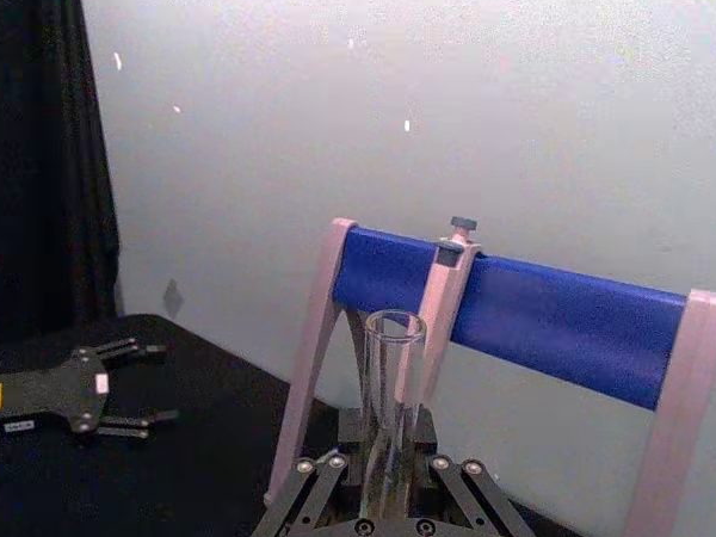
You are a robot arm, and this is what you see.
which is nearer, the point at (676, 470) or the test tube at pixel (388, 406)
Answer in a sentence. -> That would be the test tube at pixel (388, 406).
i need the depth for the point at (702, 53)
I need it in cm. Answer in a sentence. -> It's about 32.3 centimetres away.
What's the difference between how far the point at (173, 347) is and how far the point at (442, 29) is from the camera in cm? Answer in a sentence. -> That's about 31.9 centimetres.
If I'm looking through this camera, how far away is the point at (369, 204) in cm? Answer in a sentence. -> I'd estimate 53.5 centimetres.
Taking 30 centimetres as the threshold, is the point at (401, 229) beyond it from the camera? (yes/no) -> Yes.
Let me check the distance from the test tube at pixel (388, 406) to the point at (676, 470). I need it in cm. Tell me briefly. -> Just about 21.3 centimetres.
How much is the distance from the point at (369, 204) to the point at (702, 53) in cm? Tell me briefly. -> Looks like 32.0 centimetres.
